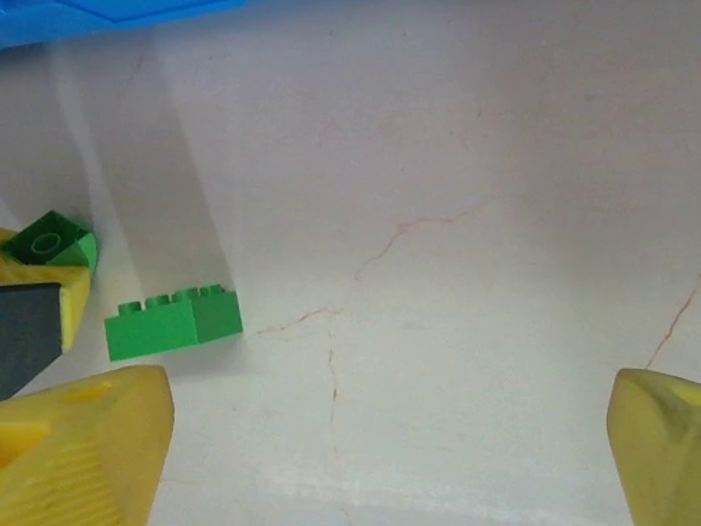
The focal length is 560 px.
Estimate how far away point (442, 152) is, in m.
0.227
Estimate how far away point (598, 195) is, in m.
0.206
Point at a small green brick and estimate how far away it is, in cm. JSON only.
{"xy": [53, 240], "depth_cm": 28.0}
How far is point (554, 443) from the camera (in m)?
0.206
